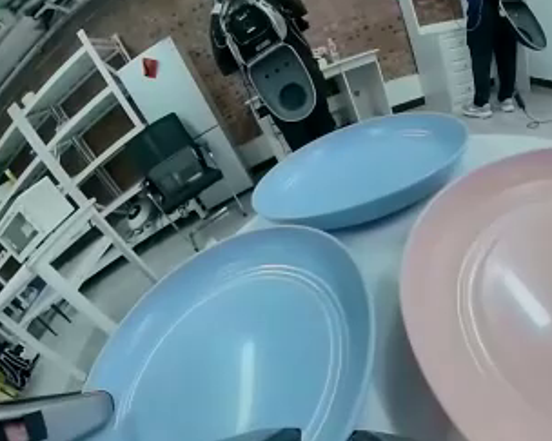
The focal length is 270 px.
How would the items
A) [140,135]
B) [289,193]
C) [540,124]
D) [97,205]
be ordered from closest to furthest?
[289,193] → [540,124] → [140,135] → [97,205]

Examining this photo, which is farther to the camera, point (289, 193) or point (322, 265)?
point (289, 193)

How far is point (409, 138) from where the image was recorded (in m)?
0.334

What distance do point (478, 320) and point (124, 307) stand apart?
2.466m

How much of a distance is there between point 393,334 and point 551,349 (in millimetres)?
87

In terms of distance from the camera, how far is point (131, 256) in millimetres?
1630

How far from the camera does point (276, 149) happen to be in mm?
2554

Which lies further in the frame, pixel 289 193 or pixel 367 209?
pixel 289 193

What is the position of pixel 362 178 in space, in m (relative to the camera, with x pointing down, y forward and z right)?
(-0.051, 0.319, 0.099)

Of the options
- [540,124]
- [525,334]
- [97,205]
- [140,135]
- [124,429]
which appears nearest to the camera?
[525,334]

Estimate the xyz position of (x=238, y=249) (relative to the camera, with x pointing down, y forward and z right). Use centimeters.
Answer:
(2.1, 20.4, -2.7)

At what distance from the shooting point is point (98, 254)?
1.444 metres

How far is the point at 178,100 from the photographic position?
2.311 m

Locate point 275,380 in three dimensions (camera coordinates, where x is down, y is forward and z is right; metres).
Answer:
(0.087, 0.135, -0.003)

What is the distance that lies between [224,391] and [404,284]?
122mm

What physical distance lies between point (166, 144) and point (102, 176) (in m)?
1.347

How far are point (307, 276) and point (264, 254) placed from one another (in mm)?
41

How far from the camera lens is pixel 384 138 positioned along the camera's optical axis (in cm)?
36.7

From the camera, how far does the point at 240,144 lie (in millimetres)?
3073

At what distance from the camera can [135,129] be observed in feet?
7.674

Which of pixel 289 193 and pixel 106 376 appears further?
pixel 289 193

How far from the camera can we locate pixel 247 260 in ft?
0.659

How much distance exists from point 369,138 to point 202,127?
227.4 cm
